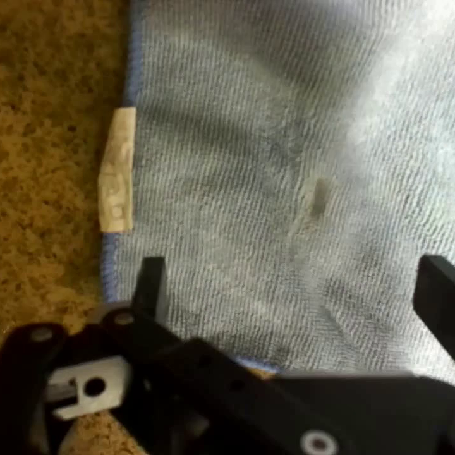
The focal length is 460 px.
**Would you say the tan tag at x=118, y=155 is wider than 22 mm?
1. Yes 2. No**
2

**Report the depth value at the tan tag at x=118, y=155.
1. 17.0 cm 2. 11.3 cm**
1

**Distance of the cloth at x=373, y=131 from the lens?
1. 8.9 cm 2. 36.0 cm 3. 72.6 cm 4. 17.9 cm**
4

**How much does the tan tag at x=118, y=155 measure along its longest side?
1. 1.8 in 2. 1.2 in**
1

